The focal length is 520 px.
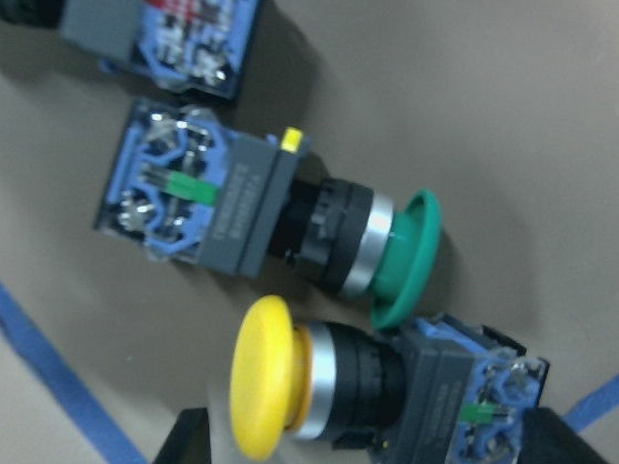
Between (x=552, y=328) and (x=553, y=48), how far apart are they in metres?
0.086

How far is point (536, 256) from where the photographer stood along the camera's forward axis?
0.523ft

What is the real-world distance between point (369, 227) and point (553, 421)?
7.0cm

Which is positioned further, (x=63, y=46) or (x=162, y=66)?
(x=63, y=46)

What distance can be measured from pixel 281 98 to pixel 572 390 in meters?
0.132

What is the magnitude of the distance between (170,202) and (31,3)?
0.169 ft

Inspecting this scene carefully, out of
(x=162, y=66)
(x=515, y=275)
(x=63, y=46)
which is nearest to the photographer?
(x=162, y=66)

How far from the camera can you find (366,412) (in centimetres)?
12.5

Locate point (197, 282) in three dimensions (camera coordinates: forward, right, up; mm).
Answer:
(151, -33, -15)

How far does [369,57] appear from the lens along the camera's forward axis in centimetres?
14.6

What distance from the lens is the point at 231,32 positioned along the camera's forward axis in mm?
115

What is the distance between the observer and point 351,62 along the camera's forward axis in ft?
0.479

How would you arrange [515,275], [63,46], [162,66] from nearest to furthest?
[162,66] → [63,46] → [515,275]

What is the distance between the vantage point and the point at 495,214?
0.512 ft

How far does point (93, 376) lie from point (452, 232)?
0.378 feet

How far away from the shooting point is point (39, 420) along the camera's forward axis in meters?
0.153

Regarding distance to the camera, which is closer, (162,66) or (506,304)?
(162,66)

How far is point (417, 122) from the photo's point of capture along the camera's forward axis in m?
0.150

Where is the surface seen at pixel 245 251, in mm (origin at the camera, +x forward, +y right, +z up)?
(121, -15, -5)

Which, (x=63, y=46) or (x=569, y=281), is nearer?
(x=63, y=46)

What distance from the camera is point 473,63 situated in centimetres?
14.9

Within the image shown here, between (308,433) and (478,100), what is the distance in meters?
0.104

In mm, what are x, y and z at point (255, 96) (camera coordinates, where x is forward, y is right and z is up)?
(145, -15, 38)
